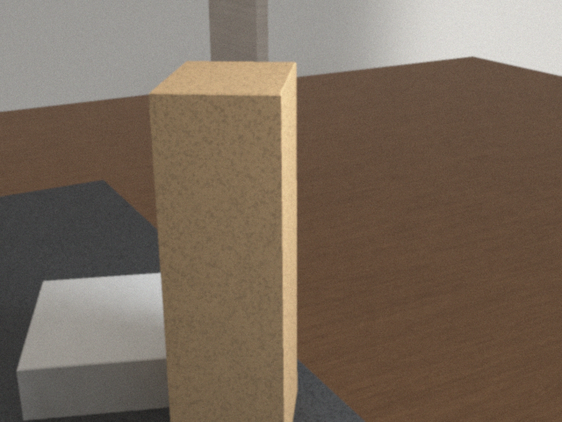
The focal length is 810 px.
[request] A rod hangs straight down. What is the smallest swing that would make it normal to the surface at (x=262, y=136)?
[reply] 90 deg
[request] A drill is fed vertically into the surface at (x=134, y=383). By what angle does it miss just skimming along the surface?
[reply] 0 deg
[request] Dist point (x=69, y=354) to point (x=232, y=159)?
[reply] 7.5 inches
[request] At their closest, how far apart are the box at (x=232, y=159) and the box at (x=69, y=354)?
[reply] 0.5 inches
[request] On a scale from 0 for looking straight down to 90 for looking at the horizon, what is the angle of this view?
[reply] 69 deg
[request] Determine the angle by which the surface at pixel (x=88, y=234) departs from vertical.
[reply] 90 deg
